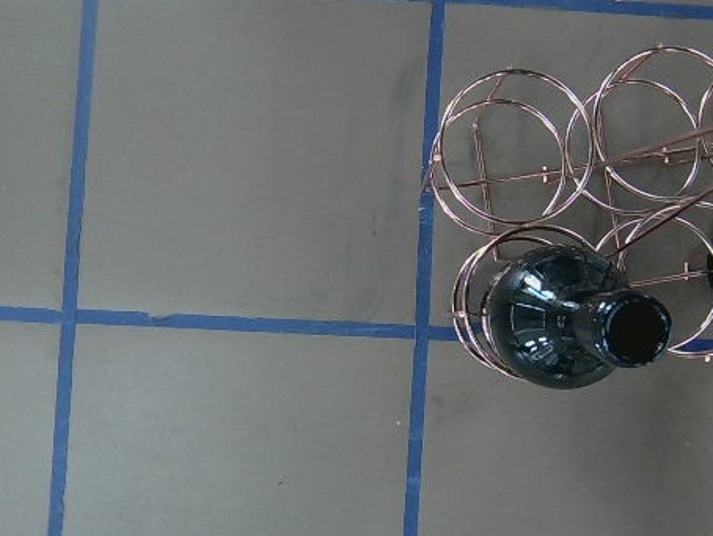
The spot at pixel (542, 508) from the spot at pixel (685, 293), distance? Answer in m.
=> 0.18m.
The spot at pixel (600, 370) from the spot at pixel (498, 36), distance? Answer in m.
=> 0.28m.
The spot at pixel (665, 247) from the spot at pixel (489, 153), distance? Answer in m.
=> 0.14m.
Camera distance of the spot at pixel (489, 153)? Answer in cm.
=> 51cm.
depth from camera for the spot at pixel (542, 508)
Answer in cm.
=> 50cm.
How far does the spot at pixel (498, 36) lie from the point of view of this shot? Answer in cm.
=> 52cm.
